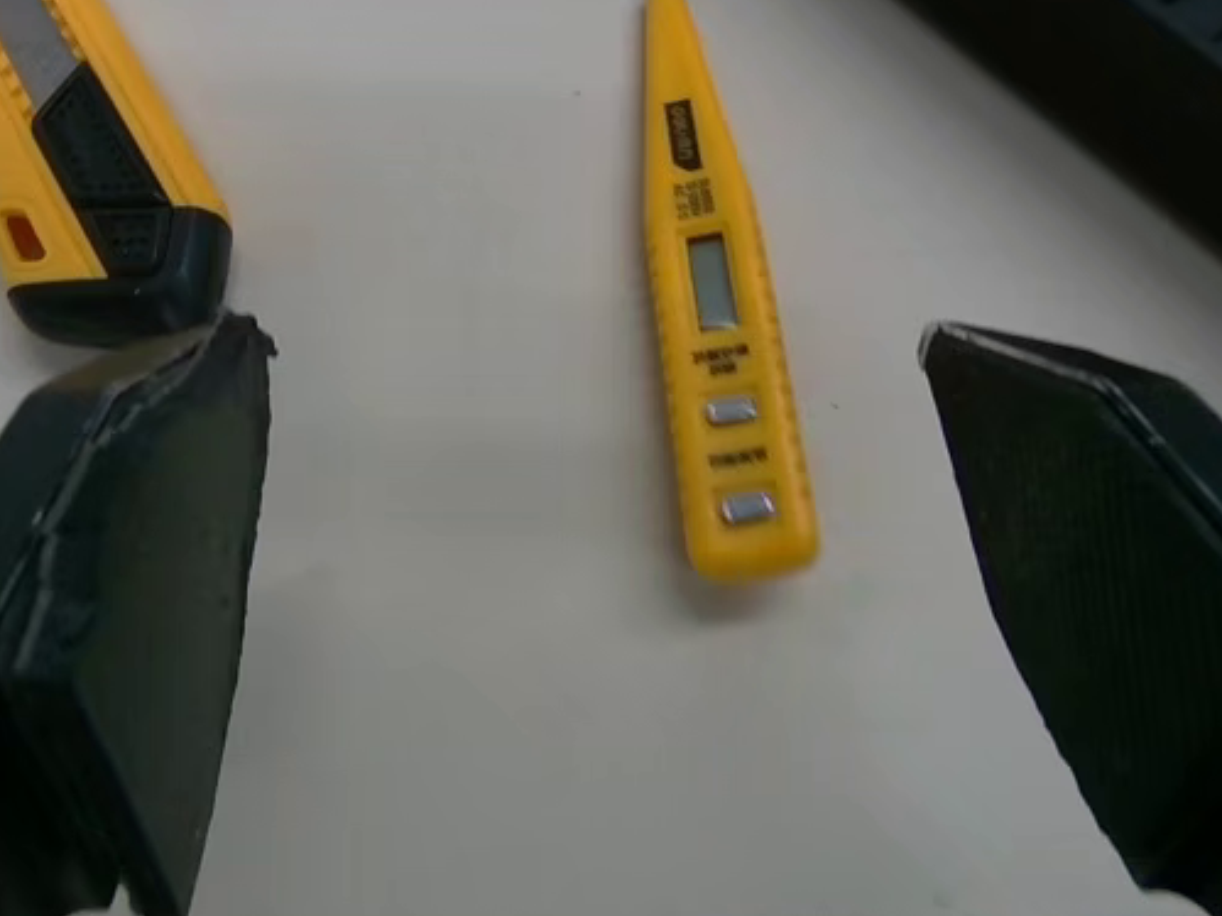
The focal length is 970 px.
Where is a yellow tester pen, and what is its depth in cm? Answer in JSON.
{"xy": [750, 522], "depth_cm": 13.8}
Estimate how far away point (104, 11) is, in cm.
17.0
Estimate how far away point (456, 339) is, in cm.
15.7
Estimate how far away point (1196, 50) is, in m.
0.15
